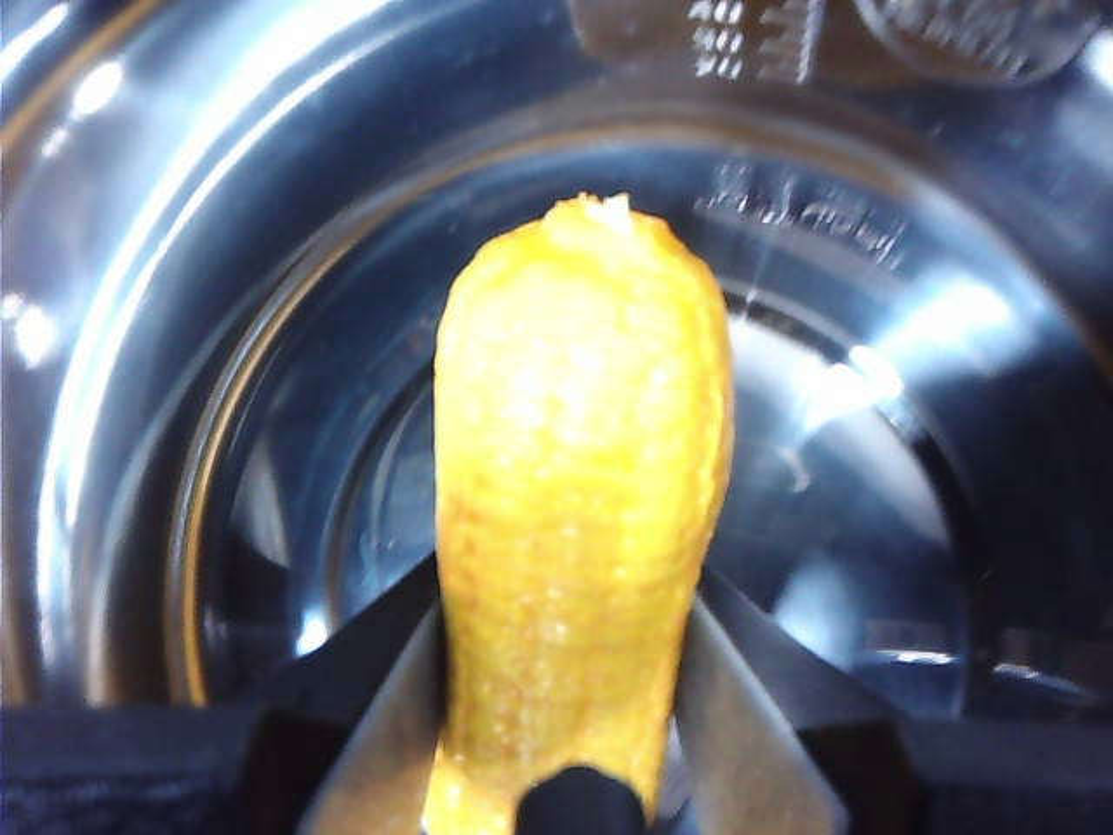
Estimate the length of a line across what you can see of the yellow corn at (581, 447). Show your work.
Actual span: about 7.2 cm
Endpoints: (573, 764), (588, 196)
Span in pixels = sqrt((588 - 573)^2 + (764 - 196)^2) = 568 px
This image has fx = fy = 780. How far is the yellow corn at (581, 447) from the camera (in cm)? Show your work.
Distance = focal length * actual span / span in pixels = 780 * 7.2 / 568 = 9.9 cm
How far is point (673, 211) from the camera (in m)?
0.155
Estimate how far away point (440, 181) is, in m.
0.154
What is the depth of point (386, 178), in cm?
15.0
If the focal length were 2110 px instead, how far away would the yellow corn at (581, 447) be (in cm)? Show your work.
Distance = focal length * actual span / span in pixels = 2110 * 7.2 / 568 = 26.7 cm
